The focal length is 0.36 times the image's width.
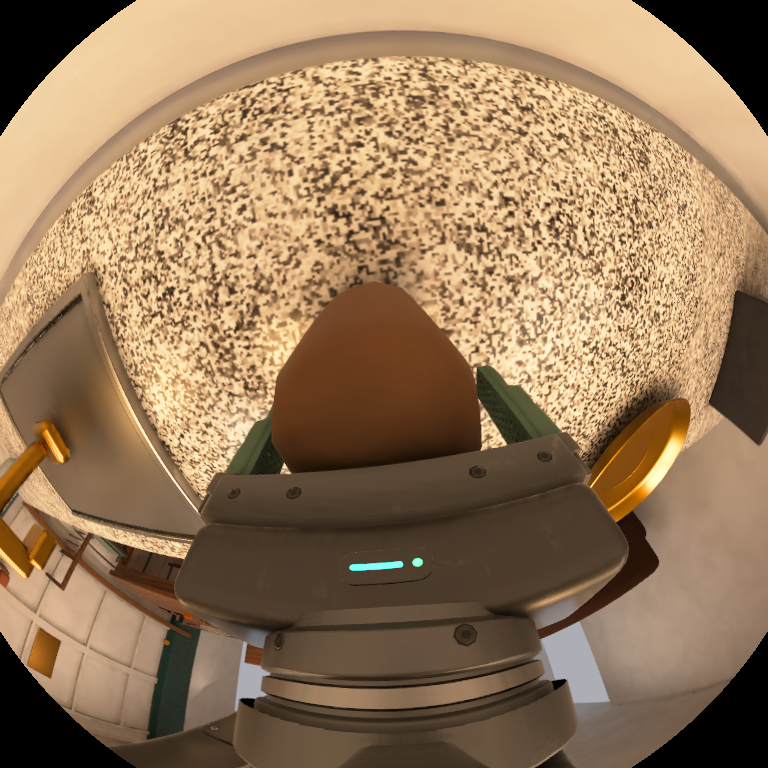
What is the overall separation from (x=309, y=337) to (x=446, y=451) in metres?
0.065

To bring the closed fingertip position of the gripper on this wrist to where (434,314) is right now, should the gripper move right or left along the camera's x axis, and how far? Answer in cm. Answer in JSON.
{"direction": "right", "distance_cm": 4.5}

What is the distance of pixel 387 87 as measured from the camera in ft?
0.458

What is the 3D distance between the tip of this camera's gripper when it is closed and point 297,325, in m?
0.123

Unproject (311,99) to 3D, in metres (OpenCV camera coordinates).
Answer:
(-0.063, -0.247, 0.141)

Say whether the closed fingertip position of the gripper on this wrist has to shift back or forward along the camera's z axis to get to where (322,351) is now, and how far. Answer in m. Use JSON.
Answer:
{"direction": "back", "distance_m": 0.075}

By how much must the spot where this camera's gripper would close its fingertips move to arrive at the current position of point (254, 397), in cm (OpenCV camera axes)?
(-13.7, 0.8, 10.3)

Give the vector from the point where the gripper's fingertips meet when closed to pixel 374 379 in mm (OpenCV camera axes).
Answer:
(-4, -8, -84)

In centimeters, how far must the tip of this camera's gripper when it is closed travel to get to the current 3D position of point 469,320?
13.3

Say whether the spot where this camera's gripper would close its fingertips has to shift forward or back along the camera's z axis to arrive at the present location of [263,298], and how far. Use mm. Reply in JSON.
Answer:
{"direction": "forward", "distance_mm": 59}

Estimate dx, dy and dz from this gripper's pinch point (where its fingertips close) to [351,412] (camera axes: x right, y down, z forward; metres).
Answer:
(-0.010, 0.002, -0.086)

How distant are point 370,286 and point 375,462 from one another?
12.0 cm

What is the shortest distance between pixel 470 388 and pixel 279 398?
0.220 feet

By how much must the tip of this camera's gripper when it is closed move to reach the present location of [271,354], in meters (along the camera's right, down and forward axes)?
(-0.109, -0.034, 0.084)

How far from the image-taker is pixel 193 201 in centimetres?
17.1

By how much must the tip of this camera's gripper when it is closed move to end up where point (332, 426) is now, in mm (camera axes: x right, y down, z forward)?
(-16, 6, -85)

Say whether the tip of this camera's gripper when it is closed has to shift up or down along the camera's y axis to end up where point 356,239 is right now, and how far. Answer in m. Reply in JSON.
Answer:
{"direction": "up", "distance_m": 0.127}

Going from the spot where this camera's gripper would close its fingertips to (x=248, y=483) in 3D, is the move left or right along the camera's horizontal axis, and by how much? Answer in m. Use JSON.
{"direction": "left", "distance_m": 0.043}

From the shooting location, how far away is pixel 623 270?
22.4 centimetres

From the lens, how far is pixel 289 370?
99 millimetres
